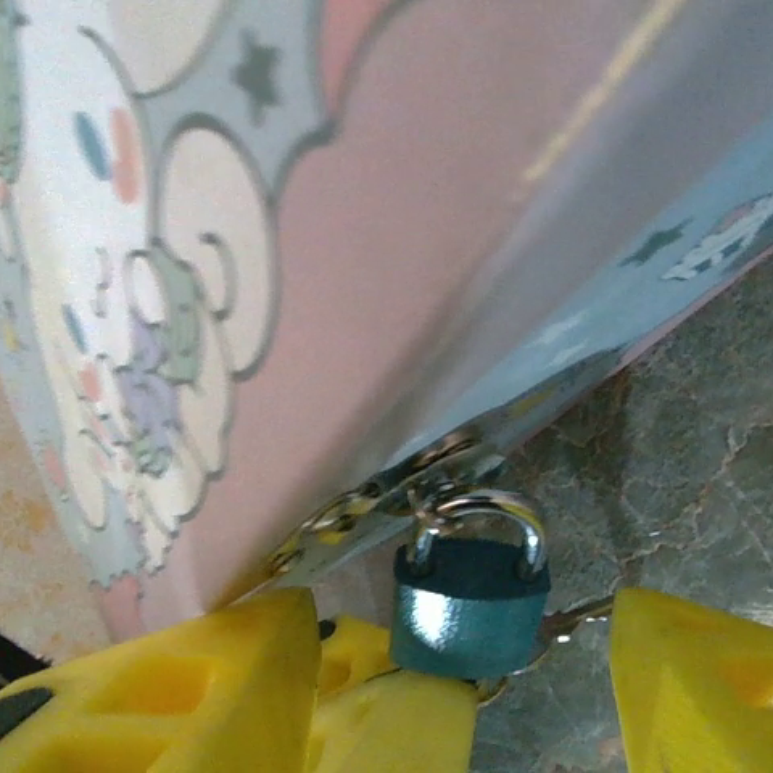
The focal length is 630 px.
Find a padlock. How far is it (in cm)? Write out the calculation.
Location: (469, 595)
Opposite edges: (397, 580), (548, 588)
Apparent span = √((548 - 397)² + (588 - 580)²) = 151 px
Real span ≈ 2.5 cm
Distance from the camera = focal length × real span / apparent span = 630 × 2.5 / 151 = 10.4 cm
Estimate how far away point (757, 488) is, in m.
0.10
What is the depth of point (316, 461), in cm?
6.4
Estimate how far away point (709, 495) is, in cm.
10.8
